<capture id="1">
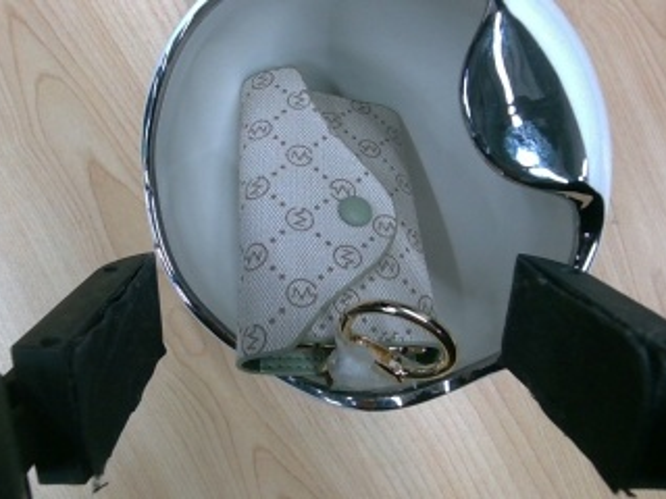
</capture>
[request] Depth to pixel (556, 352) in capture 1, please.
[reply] I'd say 8.3 cm.
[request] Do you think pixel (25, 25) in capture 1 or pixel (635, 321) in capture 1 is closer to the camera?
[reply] Pixel (635, 321) in capture 1 is closer to the camera.
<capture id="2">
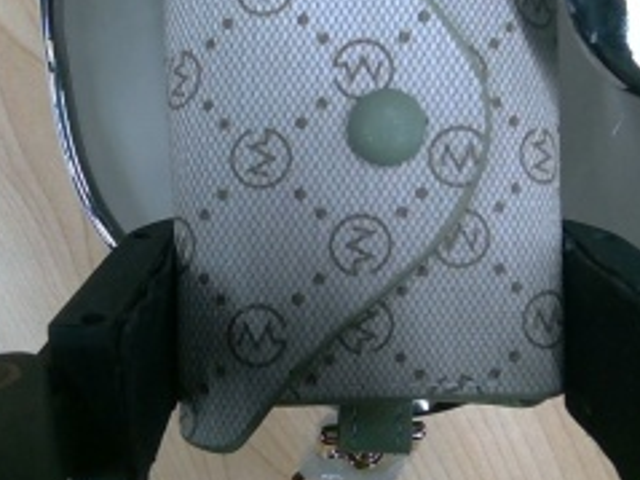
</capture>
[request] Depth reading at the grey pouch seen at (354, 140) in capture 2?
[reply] It's 7.1 cm away.
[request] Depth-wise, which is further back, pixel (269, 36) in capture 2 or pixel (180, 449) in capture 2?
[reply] I think pixel (180, 449) in capture 2.
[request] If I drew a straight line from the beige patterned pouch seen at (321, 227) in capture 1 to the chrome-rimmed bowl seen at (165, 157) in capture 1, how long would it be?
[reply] roughly 5.2 cm
